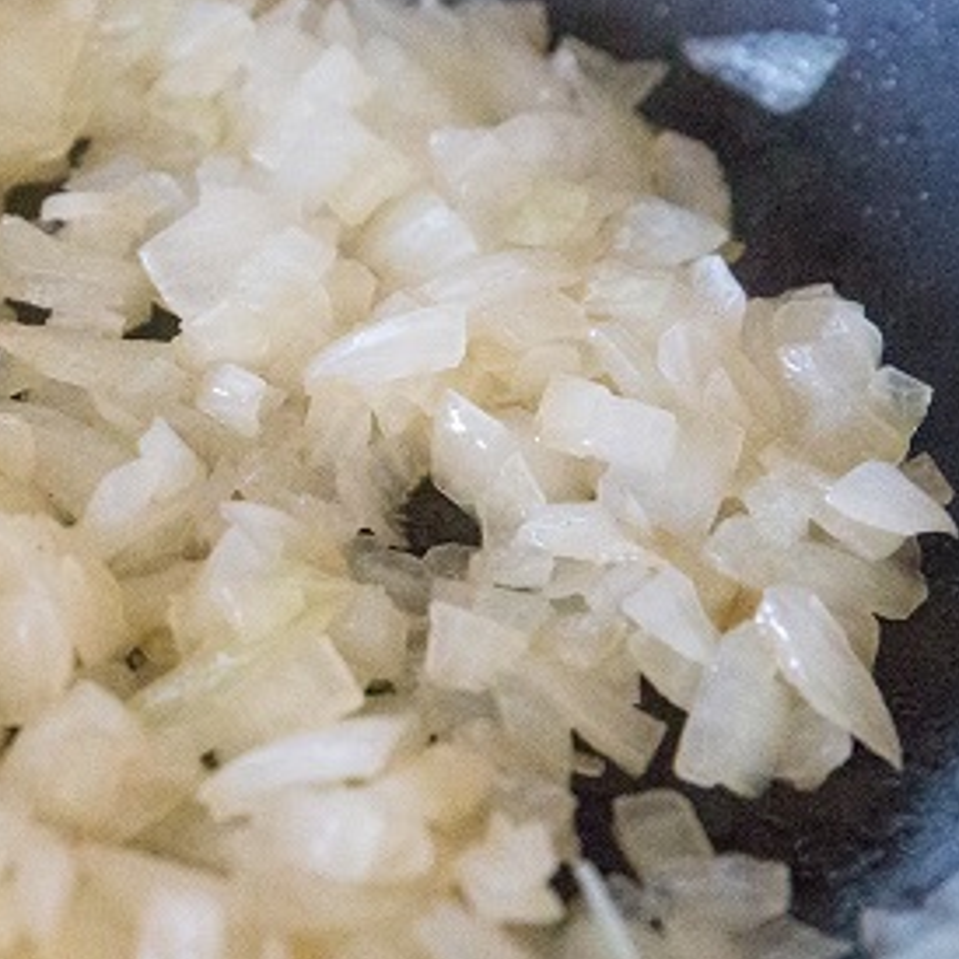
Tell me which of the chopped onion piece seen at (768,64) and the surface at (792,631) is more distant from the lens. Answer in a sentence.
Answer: It would be the chopped onion piece seen at (768,64).
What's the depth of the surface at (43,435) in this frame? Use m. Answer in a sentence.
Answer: The surface at (43,435) sits about 0.321m away.
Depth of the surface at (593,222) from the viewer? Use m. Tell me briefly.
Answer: Depth: 0.338m.
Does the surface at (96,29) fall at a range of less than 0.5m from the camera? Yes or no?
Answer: yes
